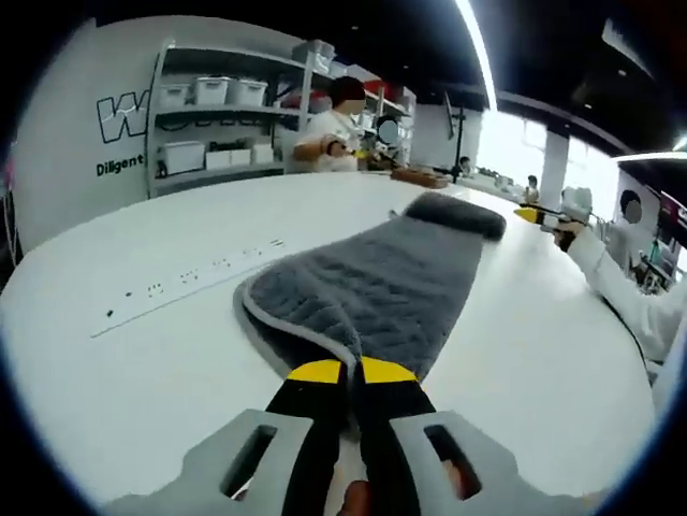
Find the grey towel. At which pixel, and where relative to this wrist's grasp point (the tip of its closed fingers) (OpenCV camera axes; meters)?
(390, 288), offset (0.041, -0.022, 0.081)

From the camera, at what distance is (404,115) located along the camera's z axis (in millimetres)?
3836

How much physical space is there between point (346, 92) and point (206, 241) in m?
1.34

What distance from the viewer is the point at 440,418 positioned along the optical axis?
66 millimetres

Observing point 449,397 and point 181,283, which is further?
point 181,283

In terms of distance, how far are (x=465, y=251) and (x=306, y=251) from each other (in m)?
0.23

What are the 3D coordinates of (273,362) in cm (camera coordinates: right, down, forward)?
(-4.8, 6.8, 13.1)

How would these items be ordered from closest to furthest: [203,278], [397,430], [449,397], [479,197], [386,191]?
[397,430], [449,397], [203,278], [386,191], [479,197]

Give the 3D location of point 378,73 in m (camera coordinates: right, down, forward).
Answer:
(0.599, -3.625, 3.385)

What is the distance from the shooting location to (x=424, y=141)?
16.664ft

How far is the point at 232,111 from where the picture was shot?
4.867 ft

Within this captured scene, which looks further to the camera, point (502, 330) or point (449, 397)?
point (502, 330)

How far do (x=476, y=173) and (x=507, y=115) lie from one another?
2.81 metres

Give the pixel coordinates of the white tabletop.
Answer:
(130, 366)

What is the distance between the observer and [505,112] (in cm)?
371.6

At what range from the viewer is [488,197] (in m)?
1.20

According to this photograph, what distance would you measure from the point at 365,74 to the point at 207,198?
4336 mm

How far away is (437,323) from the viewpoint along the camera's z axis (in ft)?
0.55

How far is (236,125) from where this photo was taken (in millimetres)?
2011
